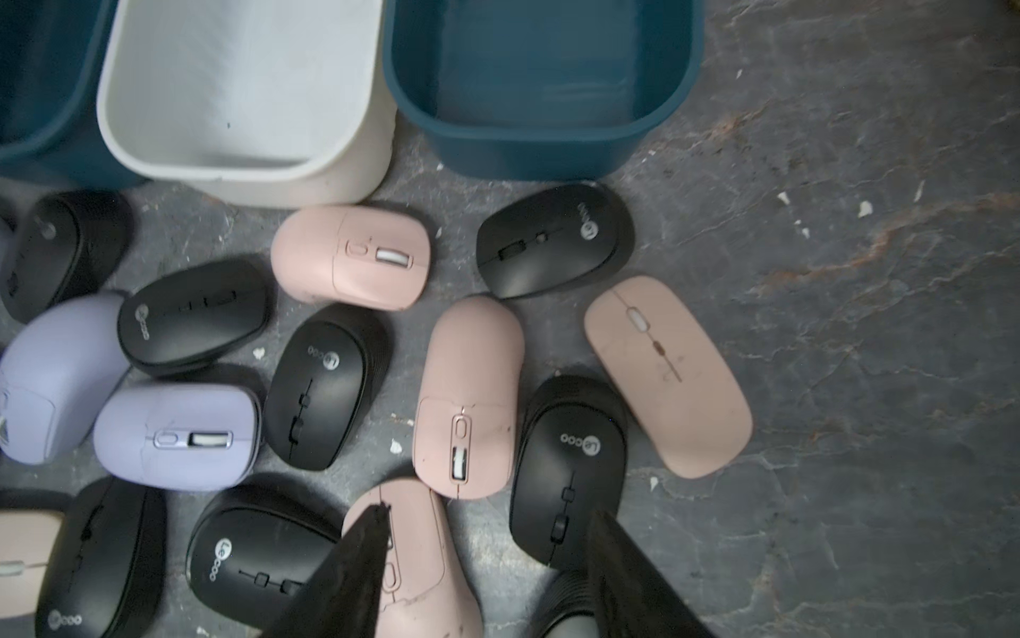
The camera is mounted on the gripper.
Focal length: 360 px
Q1. Determine whether the black mouse seen at column 568, row 470 is wider than 12 cm.
A1. nope

Q2. I'm wondering how far the pink mouse seen at column 419, row 569 is from the black mouse seen at column 568, row 470.
A2. roughly 9.1 cm

Q3. Estimate depth: the pink mouse seen at column 419, row 569.
A3. roughly 18.7 cm

Q4. How far does the black mouse seen at column 568, row 470 lie from the point of view of this shot?
A4. roughly 18.9 cm

